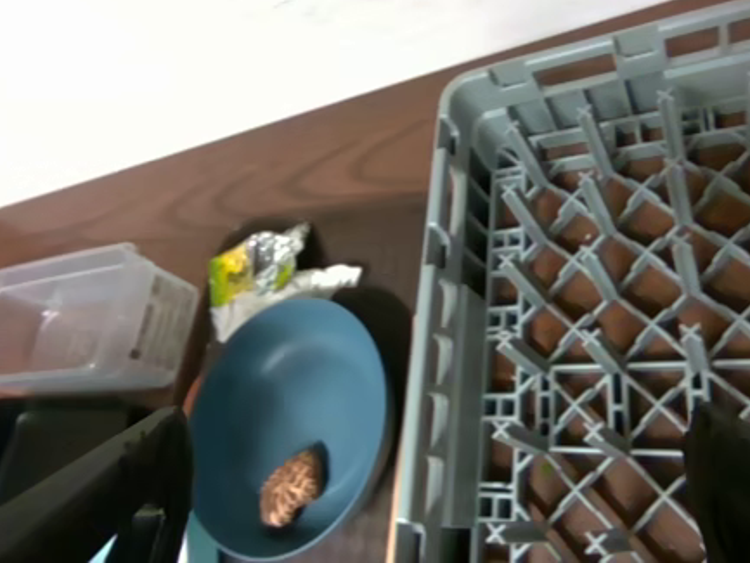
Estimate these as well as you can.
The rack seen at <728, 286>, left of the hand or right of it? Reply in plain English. With respect to the fingers, the rack seen at <728, 286> is located on the right.
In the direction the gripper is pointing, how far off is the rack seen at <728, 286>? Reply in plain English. The fingertips would draw level with the rack seen at <728, 286> after a forward move of 26.0 cm.
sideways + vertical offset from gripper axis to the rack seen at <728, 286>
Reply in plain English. In the gripper frame, pointing the fingers straight at the rack seen at <728, 286> calls for a shift of 18.8 cm right and 10.8 cm down.
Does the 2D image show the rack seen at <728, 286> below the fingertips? No.
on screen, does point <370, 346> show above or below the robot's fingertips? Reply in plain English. In the shot, point <370, 346> is above the robot's fingertips.
